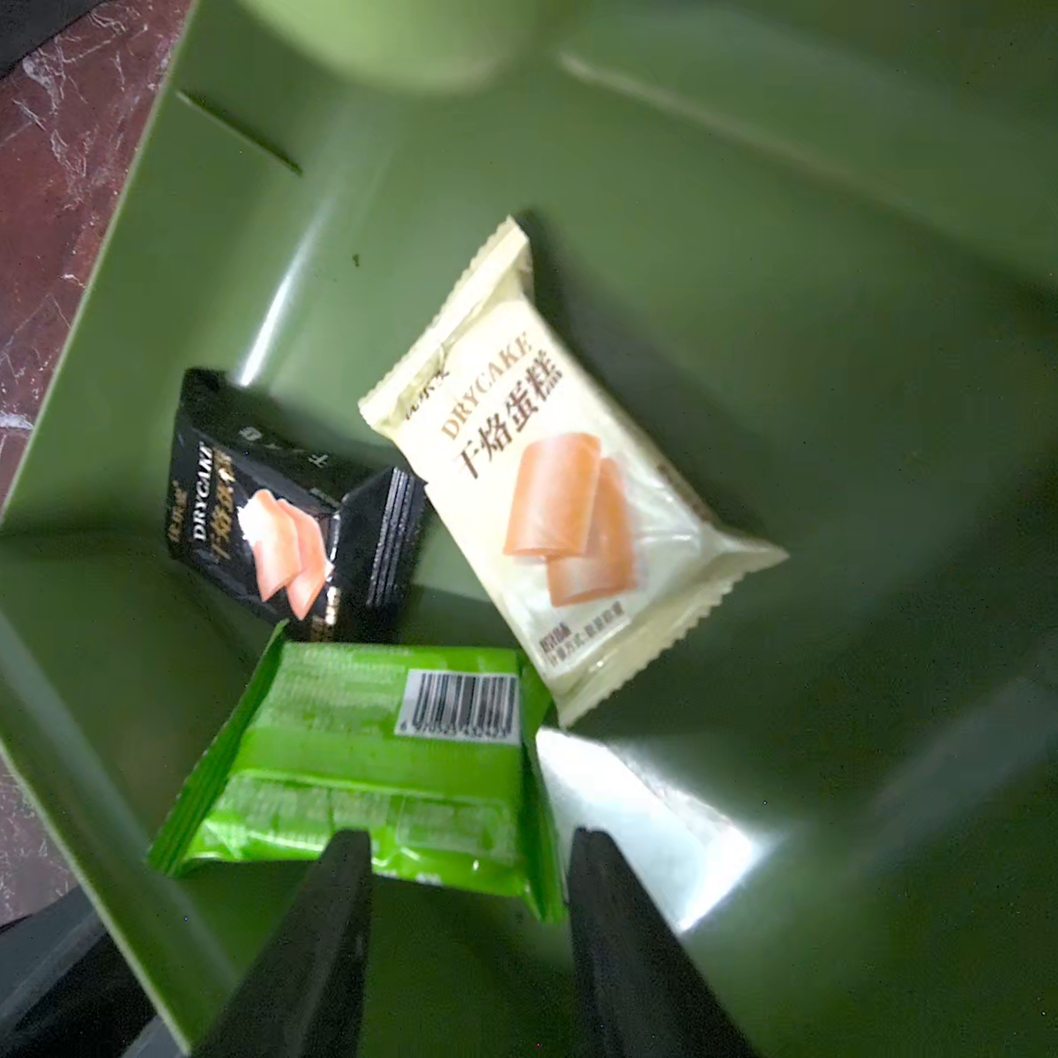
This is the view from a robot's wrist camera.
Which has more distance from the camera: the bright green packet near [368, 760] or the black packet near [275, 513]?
black packet
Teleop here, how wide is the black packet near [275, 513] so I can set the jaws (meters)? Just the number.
0.044
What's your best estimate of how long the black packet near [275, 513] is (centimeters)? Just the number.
7.3
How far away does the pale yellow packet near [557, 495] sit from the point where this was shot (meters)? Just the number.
0.120
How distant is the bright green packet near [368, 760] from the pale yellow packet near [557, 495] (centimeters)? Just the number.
6.2
